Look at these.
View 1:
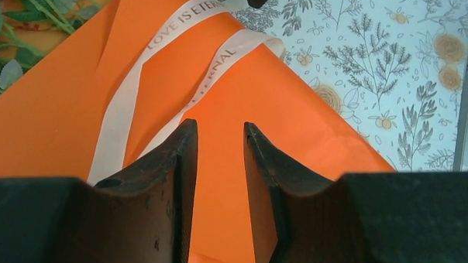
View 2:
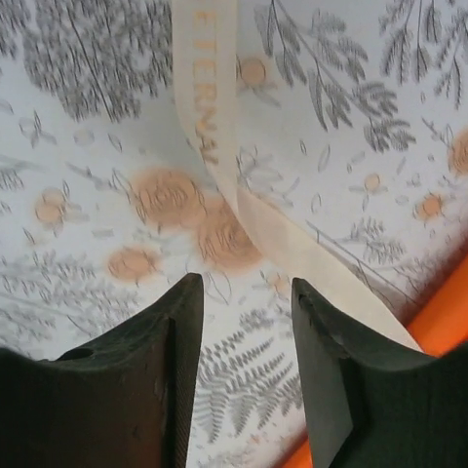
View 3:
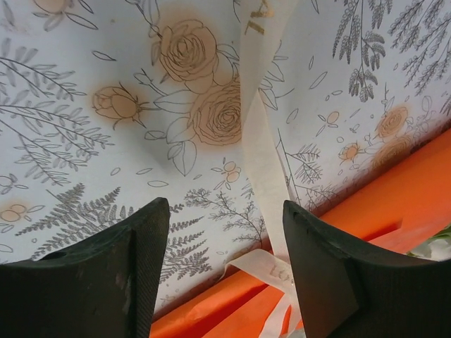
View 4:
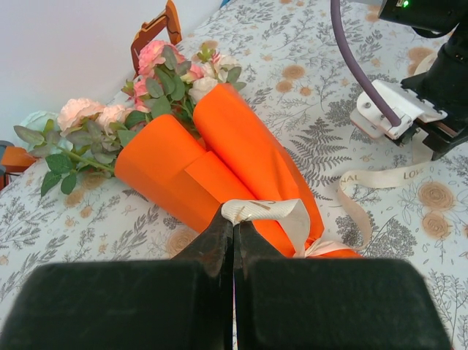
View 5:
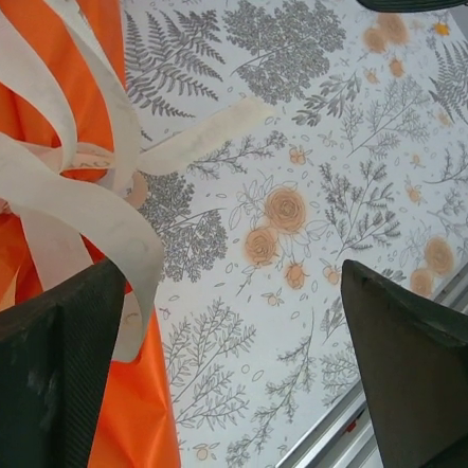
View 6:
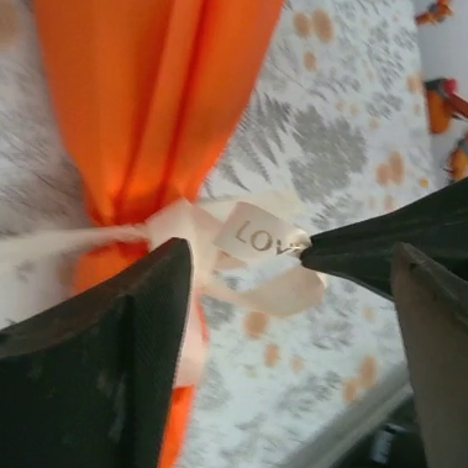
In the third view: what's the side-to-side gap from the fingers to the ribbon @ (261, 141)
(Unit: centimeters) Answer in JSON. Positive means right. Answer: {"right_cm": 2.2}
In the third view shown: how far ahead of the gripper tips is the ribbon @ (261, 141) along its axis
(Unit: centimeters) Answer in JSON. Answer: {"result_cm": 4.3}
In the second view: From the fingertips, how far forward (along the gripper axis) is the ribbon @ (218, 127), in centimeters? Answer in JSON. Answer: {"result_cm": 6.4}
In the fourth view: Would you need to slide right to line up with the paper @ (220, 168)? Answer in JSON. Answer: {"result": false}
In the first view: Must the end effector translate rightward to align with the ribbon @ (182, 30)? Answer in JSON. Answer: {"result": false}
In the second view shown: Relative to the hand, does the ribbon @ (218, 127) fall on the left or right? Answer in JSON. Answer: {"result": "left"}
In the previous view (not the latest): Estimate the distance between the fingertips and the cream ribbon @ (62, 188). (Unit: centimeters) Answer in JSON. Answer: {"result_cm": 7.1}
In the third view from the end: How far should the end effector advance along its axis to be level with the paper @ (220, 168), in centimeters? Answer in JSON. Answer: {"result_cm": 12.6}
